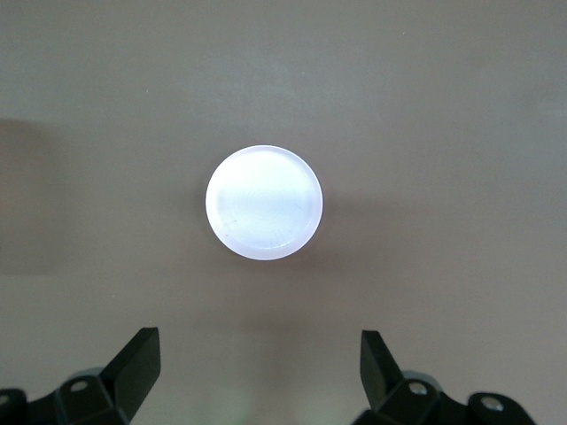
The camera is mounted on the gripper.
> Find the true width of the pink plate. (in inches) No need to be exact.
7 inches.
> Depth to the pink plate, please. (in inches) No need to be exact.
22 inches.
